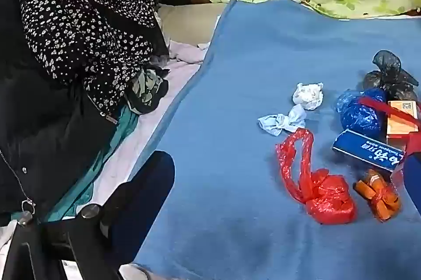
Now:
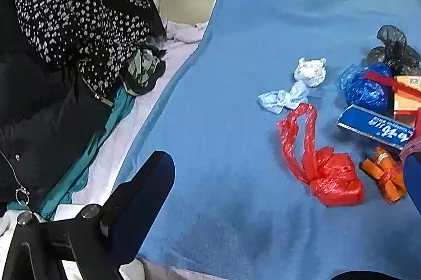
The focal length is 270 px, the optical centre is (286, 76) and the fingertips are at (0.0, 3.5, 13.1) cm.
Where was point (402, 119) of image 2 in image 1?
[393, 143]
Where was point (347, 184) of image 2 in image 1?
[341, 204]
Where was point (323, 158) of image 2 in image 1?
[318, 179]
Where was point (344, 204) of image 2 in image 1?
[337, 222]
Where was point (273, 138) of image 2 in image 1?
[271, 161]
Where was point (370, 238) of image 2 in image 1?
[362, 254]
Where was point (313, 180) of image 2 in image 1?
[309, 199]
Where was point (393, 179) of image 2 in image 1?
[384, 199]
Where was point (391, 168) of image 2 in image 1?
[382, 189]
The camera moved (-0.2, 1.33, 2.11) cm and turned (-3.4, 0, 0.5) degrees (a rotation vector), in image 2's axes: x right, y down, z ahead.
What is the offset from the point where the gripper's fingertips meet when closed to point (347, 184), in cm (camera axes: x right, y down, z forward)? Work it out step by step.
In image 1: (341, 204)
Lens distortion: too large to triangulate
Estimated depth ~ 27.1 cm
Right of the camera ~ 6.6 cm
Down from the camera ~ 11.8 cm
Offset = (right, down, depth) - fingertips = (6.6, 11.8, 27.1) - (0.0, 3.5, 13.1) = (6.6, 8.3, 14.0) cm
Is that point where the fingertips would close? no
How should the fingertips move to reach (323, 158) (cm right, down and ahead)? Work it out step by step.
In image 1: (318, 179)
Lens distortion: small
Without the rotation = (318, 179) rotated by (3.4, 0, -0.5) degrees = (318, 161)
Disparity in x = 318 - 323 = -5 px, too small to triangulate
Estimated depth ~ 28.9 cm
Right of the camera ~ 4.0 cm
Down from the camera ~ 9.2 cm
Offset = (right, down, depth) - fingertips = (4.0, 9.2, 28.9) - (0.0, 3.5, 13.1) = (4.0, 5.7, 15.8) cm
Is that point where the fingertips would close? no
